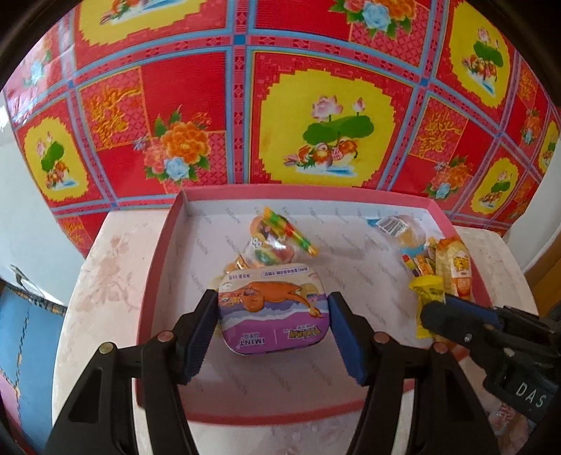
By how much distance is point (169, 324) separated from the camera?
0.12 metres

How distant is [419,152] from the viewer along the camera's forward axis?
16.5cm

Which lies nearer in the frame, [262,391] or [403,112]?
[262,391]

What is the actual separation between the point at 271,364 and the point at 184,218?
0.14m

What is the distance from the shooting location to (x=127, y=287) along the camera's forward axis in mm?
136

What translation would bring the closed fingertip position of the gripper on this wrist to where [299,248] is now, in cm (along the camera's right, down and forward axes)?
(1.7, -2.8, 0.6)

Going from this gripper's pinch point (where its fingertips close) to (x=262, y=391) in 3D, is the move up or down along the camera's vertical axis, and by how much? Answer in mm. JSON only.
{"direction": "down", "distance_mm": 55}

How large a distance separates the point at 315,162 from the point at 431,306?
155mm

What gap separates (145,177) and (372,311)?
0.23 meters

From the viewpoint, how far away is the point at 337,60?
0.360 ft

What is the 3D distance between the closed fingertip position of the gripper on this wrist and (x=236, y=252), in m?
0.05

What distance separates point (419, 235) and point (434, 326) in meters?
0.09

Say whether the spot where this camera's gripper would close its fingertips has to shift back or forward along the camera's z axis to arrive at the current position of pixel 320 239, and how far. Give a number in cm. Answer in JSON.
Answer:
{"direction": "forward", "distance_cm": 5.6}

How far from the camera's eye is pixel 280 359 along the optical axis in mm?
116

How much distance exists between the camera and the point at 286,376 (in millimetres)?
109

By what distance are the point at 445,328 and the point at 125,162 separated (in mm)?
297

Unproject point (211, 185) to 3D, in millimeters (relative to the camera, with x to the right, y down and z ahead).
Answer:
(-54, -46, 178)

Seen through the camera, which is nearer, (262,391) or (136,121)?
(262,391)

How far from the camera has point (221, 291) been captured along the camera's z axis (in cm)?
10.7

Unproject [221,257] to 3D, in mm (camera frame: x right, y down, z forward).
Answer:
(-41, 15, 164)

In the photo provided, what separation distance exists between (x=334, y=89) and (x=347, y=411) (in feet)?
0.72

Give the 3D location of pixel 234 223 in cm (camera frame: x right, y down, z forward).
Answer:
(-3.6, -1.3, 19.1)

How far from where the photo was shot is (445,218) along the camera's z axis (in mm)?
186

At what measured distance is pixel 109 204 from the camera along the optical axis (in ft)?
0.61
